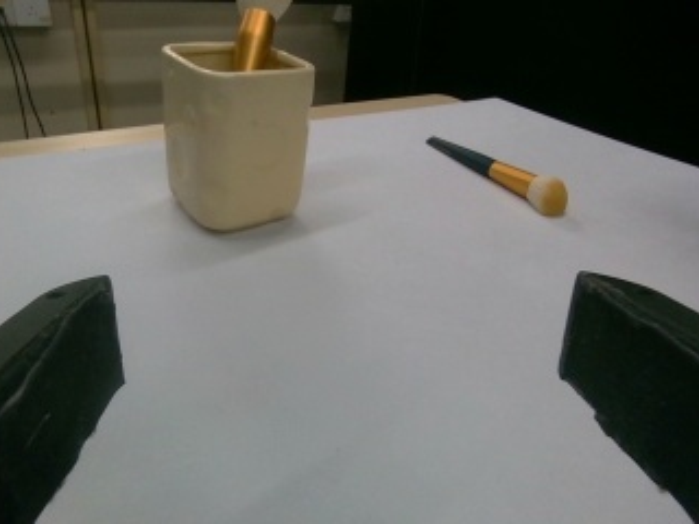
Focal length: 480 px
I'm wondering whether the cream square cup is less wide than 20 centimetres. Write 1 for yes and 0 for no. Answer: 1
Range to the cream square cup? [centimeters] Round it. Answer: approximately 29 centimetres
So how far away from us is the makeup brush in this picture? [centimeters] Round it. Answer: approximately 32 centimetres
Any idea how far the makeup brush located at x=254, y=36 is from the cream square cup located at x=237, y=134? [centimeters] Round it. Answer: approximately 8 centimetres
